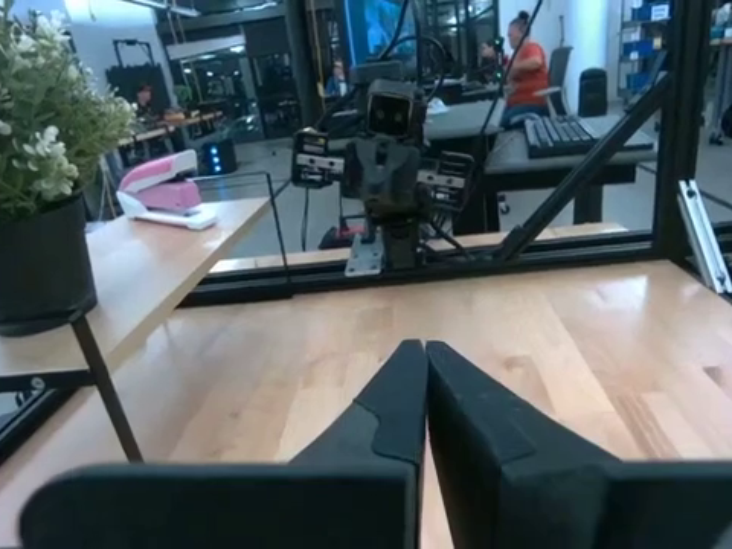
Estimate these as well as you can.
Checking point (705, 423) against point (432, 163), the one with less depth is point (705, 423).
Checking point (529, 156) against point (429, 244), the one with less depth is point (429, 244).
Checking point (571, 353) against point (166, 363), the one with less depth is point (571, 353).
